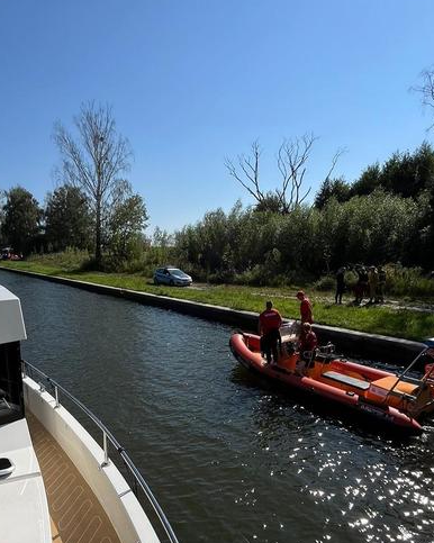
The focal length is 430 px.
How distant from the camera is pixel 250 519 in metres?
5.90

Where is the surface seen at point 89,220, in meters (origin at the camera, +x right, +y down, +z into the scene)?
(-13.55, -5.09, 45.74)

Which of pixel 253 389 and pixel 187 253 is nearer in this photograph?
pixel 253 389

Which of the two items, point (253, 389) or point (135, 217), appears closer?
point (253, 389)

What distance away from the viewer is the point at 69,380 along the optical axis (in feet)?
39.5

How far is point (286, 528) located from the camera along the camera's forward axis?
577cm

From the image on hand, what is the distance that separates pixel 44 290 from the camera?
31.7 metres

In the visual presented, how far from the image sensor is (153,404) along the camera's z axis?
10086 millimetres

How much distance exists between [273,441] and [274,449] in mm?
335

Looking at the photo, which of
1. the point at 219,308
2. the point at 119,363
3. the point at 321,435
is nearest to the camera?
the point at 321,435

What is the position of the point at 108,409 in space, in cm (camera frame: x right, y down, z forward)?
(-260, 333, 978)

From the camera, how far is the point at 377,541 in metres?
5.68

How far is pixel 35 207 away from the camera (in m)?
72.6

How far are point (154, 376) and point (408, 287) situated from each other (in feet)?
45.1

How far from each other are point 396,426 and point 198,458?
4.00 metres

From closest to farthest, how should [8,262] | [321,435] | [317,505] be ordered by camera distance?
1. [317,505]
2. [321,435]
3. [8,262]

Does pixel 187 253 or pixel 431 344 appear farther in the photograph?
pixel 187 253

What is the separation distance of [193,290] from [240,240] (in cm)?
906

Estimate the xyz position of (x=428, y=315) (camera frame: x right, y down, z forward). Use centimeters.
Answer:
(733, 169, 1612)

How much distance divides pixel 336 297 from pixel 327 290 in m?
4.17

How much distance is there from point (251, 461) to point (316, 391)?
3.09m

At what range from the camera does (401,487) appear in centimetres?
701

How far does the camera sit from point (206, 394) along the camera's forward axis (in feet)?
35.7
